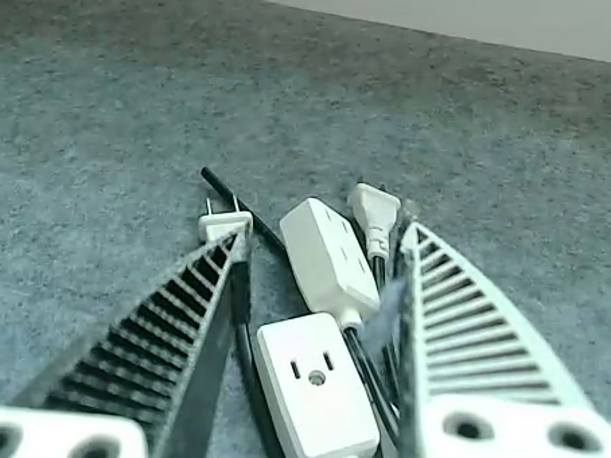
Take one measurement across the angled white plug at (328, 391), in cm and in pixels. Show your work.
True size ≈ 3.0 cm
Edges: (269, 410), (361, 382)
Size in the image = sqrt((361 - 269)^2 + (410 - 382)^2) = 96 px
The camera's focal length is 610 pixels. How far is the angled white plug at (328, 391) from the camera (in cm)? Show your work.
Distance = focal length * true size / size in the image = 610 * 3.0 / 96 = 19.1 cm
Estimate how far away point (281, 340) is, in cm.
19.9
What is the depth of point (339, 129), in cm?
33.0
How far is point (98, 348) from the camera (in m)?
0.093
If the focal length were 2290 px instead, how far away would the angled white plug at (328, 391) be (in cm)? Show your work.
Distance = focal length * true size / size in the image = 2290 * 3.0 / 96 = 71.6 cm
